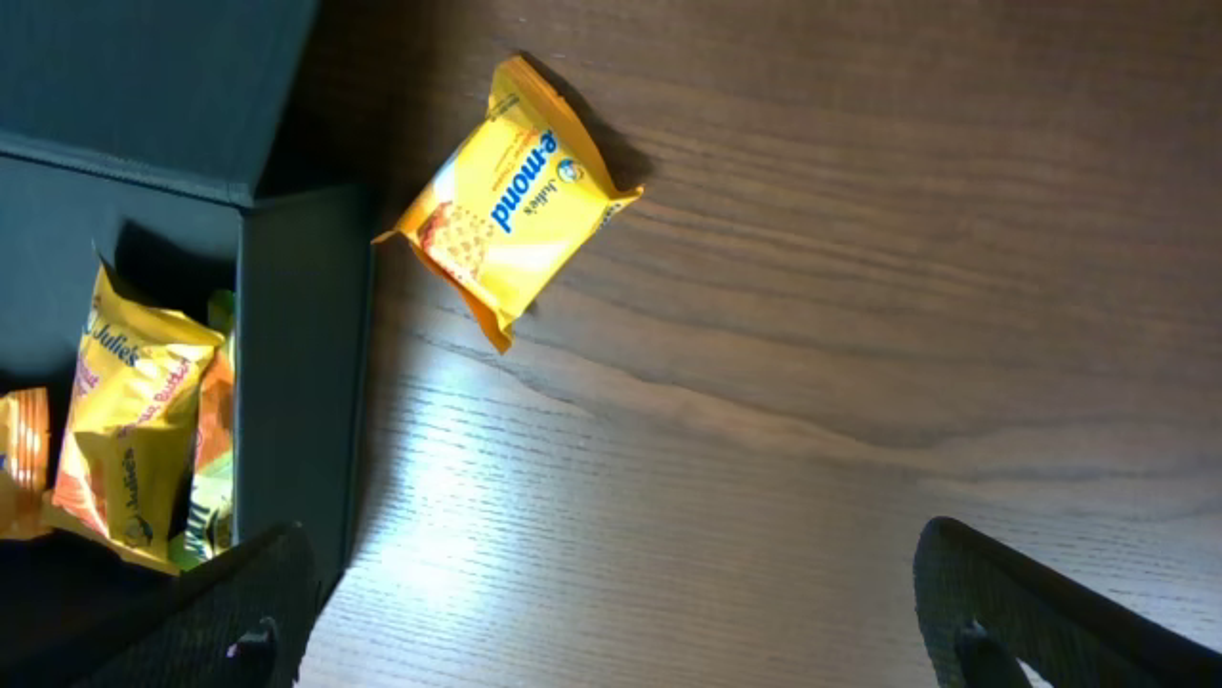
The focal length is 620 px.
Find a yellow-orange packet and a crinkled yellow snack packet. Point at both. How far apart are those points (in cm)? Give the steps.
Yellow-orange packet: at (146, 352), depth ≈ 21.0 cm
Crinkled yellow snack packet: at (520, 199), depth ≈ 20.1 cm
Gap across the image ≈ 13.9 cm
Depth gap = 21.0 − 20.1 = 0.9 cm
Straight-line distance = √(gap across the image² + depth gap²) = √(13.9² + 0.9²) = 13.9 cm
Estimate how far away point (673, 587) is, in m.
0.276
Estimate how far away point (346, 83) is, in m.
0.215
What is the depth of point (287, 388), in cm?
18.7
